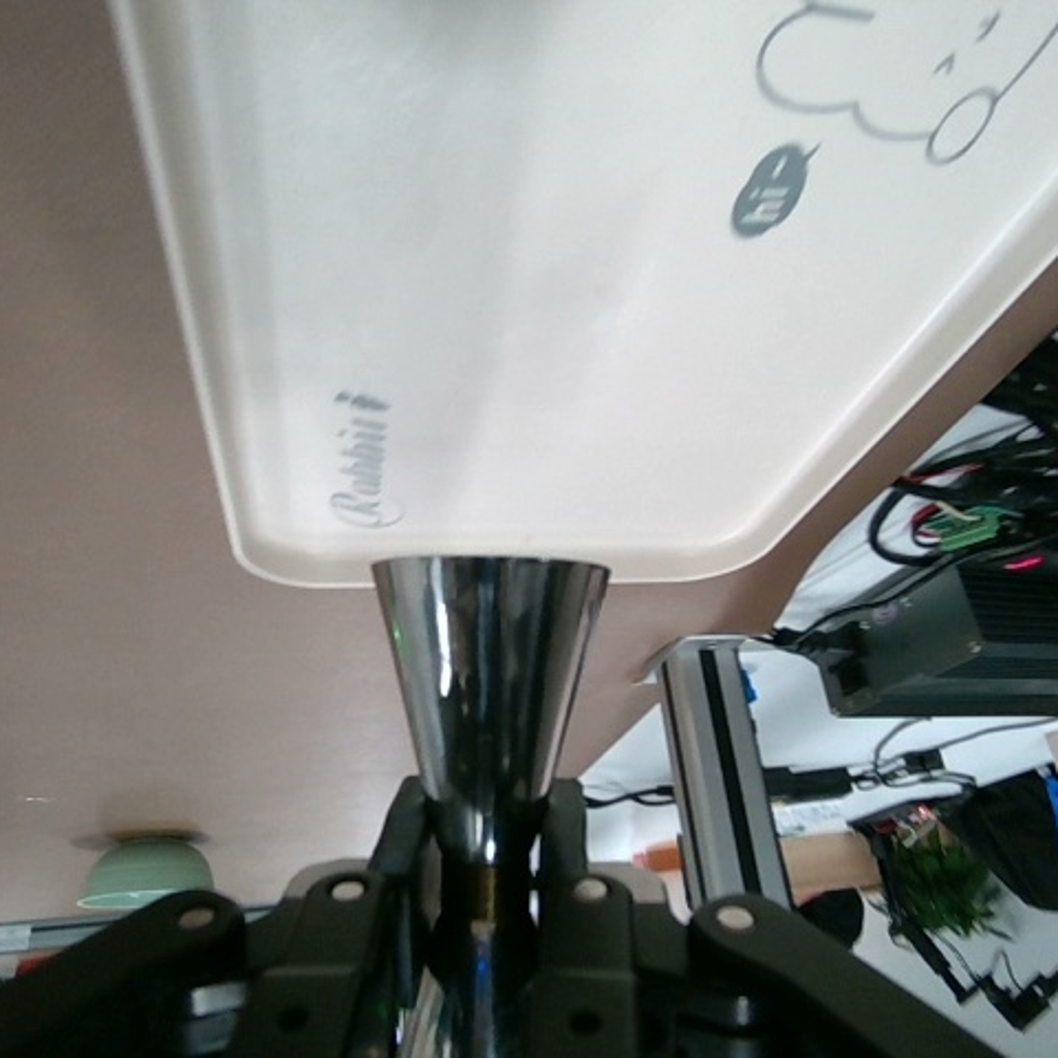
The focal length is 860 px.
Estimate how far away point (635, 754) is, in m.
0.78
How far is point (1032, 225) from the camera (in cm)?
22.4
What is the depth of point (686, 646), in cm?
49.0
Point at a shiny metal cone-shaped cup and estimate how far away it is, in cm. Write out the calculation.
Position in the image: (488, 633)
Edges: (490, 558), (490, 865)
Apparent span = 865 - 558 = 307 px
Actual span ~ 4.9 cm
Distance = focal length * actual span / apparent span = 860 * 4.9 / 307 = 13.7 cm
